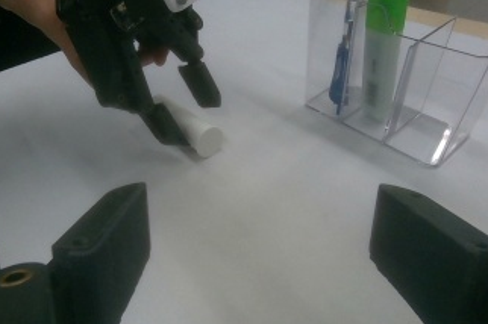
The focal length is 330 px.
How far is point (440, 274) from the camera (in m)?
0.075
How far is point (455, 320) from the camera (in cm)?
7.1
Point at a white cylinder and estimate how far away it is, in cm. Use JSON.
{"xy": [205, 135], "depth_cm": 25.9}
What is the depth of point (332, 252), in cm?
20.2
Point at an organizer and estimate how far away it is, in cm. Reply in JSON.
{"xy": [403, 77], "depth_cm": 21.6}
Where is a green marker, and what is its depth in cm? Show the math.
Location: (381, 50)
Edge pixels: (364, 57), (397, 60)
Span in the image = √((397 - 364)² + (60 - 57)²) = 33 px
True span ≈ 2.3 cm
Distance from the camera = focal length · true span / span in the image = 330 · 2.3 / 33 = 23.0 cm
